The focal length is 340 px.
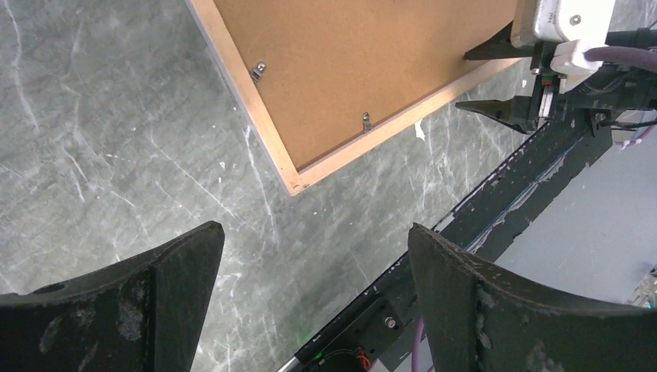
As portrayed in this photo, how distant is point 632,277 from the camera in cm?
68.5

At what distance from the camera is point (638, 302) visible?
0.718 m

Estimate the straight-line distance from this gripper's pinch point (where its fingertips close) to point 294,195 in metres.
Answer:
0.171

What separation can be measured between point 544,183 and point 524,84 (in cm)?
14.8

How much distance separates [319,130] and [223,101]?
0.087 meters

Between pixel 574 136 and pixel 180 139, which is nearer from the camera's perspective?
pixel 180 139

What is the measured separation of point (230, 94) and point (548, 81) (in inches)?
9.71

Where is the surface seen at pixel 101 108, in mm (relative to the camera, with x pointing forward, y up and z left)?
(243, 59, 167)

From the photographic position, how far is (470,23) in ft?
1.194

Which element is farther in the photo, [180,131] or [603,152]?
[603,152]

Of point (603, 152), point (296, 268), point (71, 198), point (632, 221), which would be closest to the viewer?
point (71, 198)

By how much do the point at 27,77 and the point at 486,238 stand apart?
0.497 metres

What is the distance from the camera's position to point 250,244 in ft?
1.034

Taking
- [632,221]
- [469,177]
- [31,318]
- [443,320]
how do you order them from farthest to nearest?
[632,221], [469,177], [443,320], [31,318]

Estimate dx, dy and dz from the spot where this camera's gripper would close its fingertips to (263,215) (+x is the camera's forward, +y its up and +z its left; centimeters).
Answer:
(16.5, -0.8, 5.5)

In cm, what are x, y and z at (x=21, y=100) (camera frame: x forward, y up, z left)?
(22.4, 5.9, 20.7)

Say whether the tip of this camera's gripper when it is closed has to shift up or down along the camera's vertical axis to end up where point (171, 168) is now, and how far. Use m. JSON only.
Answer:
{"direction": "up", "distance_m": 0.033}

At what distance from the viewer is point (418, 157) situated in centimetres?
38.0

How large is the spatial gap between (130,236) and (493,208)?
1.386ft

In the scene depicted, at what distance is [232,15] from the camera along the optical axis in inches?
10.23

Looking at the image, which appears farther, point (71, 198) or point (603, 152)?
point (603, 152)

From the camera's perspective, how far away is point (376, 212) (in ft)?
1.216

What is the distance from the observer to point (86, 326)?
6.5cm

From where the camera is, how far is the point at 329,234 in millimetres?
350

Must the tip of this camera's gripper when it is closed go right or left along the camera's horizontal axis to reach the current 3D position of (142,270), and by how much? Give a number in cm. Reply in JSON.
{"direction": "left", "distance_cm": 4.3}

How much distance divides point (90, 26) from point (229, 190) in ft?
0.504

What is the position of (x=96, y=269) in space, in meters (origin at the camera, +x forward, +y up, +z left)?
(0.263, -0.064, 0.184)
